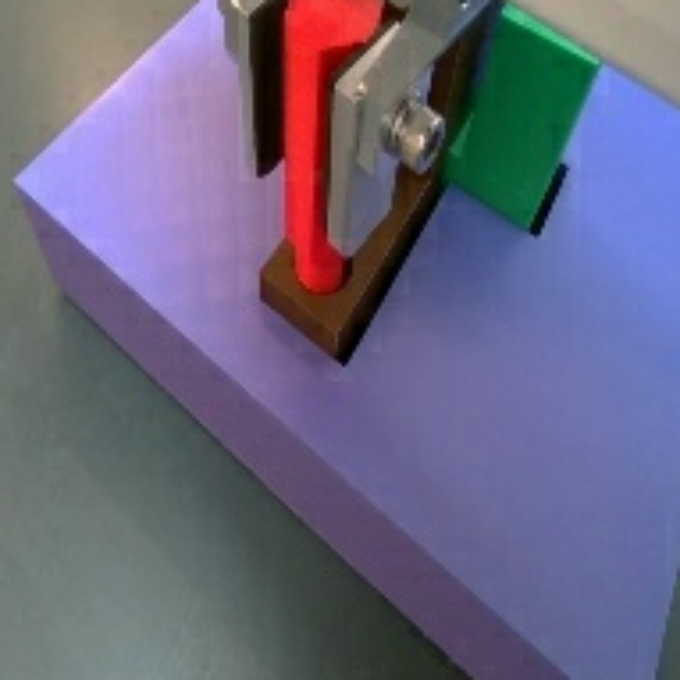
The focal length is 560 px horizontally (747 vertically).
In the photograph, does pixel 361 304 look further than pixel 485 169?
No

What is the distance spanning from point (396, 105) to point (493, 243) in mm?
98

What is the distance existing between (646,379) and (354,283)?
9.5cm

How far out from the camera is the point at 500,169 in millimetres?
197

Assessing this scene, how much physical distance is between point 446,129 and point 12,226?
0.662 ft

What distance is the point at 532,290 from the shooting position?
19.6cm

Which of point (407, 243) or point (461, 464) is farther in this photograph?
point (407, 243)

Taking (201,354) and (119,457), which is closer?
(201,354)

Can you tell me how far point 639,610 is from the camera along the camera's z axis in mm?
156

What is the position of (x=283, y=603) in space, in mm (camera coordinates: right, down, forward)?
(-20, 69, 198)

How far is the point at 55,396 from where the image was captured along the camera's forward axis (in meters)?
0.22

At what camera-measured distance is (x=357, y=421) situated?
16.9cm

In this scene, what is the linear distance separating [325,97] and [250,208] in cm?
7.4

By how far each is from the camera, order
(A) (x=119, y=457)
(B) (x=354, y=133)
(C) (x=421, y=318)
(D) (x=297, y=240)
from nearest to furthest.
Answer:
(B) (x=354, y=133), (D) (x=297, y=240), (C) (x=421, y=318), (A) (x=119, y=457)

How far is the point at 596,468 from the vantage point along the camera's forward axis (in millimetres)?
172

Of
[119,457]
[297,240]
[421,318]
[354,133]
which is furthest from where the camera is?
[119,457]

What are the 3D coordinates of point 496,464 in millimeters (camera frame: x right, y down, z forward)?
(45, 27, 169)

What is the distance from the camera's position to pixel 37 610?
18.7cm

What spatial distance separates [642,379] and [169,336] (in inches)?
6.04

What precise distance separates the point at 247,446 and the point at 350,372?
0.05 metres

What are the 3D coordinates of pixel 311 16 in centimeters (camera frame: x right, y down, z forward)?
(-0.6, -5.4, 12.0)

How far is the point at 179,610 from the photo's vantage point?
7.60 inches

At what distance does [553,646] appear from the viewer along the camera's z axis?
15.0cm
